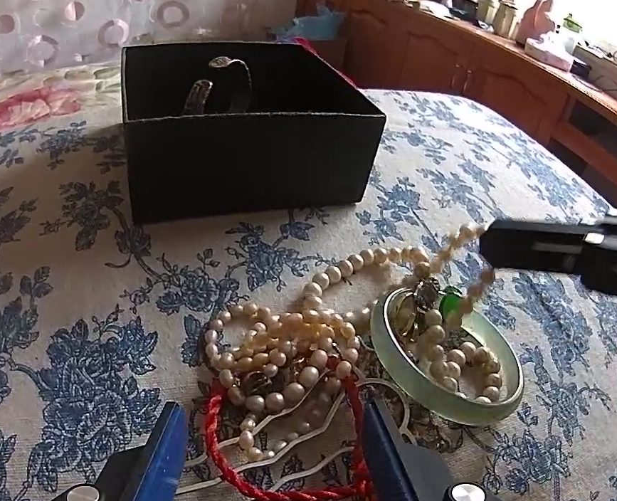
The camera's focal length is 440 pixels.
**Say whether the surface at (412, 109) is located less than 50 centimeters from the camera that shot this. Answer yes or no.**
yes

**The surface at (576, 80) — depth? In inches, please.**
45.5

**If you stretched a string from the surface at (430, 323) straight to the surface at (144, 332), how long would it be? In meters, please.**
0.113

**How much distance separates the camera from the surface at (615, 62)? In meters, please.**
1.191

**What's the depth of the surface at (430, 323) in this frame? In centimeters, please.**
16.9

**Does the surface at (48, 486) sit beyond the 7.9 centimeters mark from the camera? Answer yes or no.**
yes

